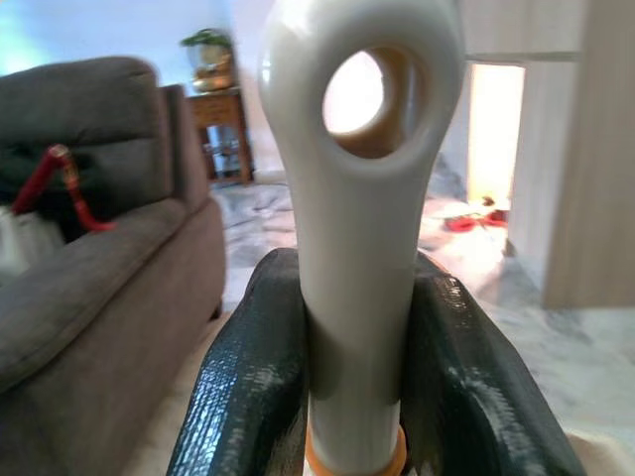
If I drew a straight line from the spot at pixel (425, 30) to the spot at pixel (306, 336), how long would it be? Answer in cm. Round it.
~5 centimeters
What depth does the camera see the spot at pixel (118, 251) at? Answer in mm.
Roughly 864 millimeters from the viewpoint.
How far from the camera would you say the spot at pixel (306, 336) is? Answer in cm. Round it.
7 centimeters.
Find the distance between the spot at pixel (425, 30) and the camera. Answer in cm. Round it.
It's roughly 7 centimeters from the lens.
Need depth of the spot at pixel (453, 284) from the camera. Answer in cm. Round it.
I'd say 8 centimeters.
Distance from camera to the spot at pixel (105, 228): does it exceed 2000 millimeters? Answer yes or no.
No
